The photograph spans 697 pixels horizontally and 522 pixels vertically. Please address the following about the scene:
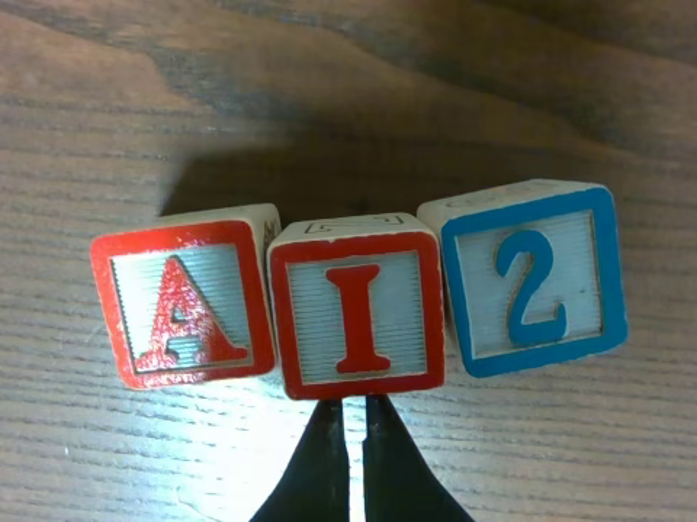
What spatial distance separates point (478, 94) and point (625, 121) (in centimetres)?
3.3

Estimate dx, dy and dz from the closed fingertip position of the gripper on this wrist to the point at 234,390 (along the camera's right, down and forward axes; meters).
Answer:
(-0.027, -0.002, 0.023)

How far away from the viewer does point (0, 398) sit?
4.65 inches

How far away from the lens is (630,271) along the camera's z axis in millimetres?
112

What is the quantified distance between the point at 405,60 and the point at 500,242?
0.158 feet

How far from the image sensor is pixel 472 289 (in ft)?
0.268

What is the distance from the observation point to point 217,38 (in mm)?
101

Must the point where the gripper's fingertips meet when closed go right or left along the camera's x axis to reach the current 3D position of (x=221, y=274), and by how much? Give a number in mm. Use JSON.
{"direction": "left", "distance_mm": 20}

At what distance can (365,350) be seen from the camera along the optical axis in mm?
82

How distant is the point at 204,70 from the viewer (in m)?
0.103

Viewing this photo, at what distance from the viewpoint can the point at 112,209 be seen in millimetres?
109

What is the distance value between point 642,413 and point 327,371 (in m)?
0.087

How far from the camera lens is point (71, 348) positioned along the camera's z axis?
0.378ft

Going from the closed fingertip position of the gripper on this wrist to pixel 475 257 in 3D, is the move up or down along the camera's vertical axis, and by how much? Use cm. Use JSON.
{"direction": "up", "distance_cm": 3.5}

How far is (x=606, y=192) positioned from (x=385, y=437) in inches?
2.12

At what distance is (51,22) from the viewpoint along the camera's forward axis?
10.1 cm

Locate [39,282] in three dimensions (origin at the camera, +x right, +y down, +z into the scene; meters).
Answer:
(-0.075, 0.005, 0.112)

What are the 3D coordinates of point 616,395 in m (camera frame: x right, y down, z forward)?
(0.066, 0.033, 0.118)

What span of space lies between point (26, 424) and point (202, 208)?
0.244ft

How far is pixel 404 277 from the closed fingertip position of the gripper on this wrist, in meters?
0.037

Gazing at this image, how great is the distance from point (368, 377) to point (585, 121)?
0.245 ft

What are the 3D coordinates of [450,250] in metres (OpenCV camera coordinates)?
(0.017, -0.002, 0.080)
